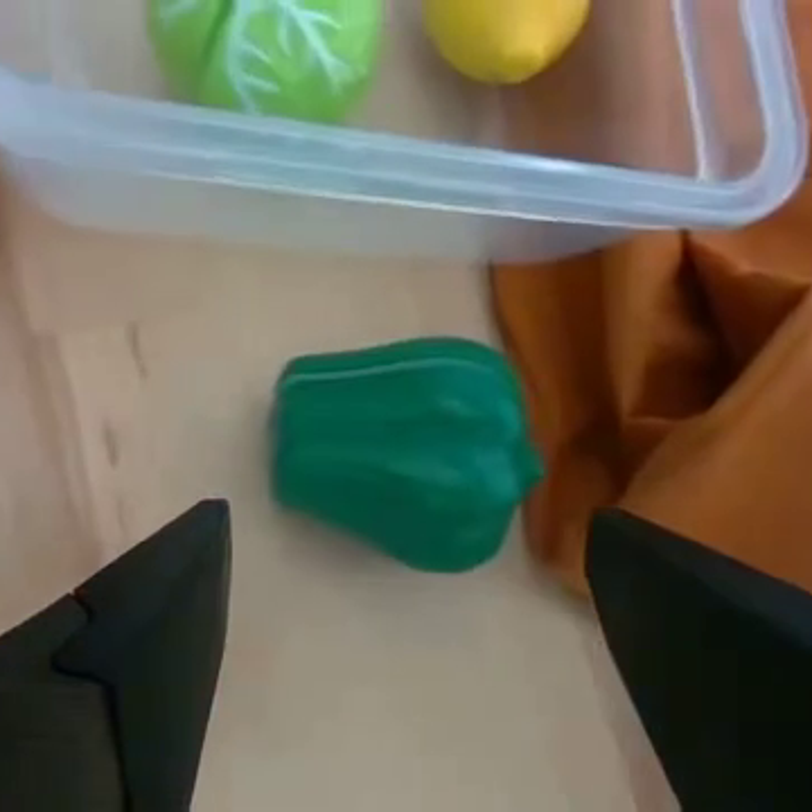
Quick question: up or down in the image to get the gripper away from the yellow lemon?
Down
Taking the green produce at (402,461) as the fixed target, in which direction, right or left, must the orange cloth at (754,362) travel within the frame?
Left
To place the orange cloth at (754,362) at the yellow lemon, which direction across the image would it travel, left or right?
Left
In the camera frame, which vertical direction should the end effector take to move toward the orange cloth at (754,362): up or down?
Up
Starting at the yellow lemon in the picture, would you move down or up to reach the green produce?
Down
